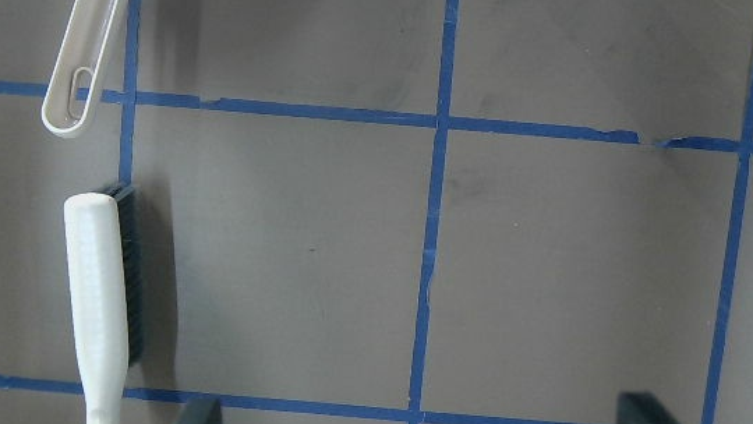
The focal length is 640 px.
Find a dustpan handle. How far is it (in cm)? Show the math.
Position in the image: (101, 4)
Edges: (65, 39), (113, 52)
Size in pixels = √((113 - 65)² + (52 - 39)²) = 50 px
True size ≈ 3.1 cm
Distance from the camera = focal length × true size / size in pixels = 640 × 3.1 / 50 = 39.7 cm
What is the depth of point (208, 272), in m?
0.514
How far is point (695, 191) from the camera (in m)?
0.503
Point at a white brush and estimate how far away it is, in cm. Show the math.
Position in the image: (91, 214)
Edges: (75, 342), (127, 338)
Size in pixels = √((127 - 75)² + (342 - 338)²) = 52 px
True size ≈ 3.6 cm
Distance from the camera = focal length × true size / size in pixels = 640 × 3.6 / 52 = 44.3 cm
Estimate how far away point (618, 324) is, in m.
0.513
